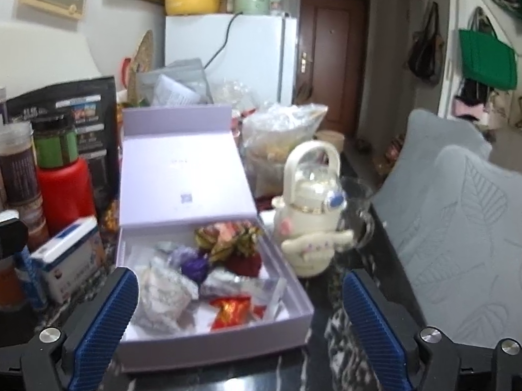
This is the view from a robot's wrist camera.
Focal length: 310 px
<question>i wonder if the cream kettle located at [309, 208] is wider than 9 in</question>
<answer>nope</answer>
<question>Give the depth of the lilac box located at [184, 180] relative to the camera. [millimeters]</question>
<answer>528 mm from the camera.</answer>
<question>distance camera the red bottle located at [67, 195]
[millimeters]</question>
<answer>About 416 mm.</answer>
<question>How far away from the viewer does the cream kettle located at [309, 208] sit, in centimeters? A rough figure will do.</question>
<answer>Depth: 40 cm.</answer>
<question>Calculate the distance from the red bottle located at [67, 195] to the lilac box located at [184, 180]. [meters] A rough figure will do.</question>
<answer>Around 0.20 m, point to point.</answer>
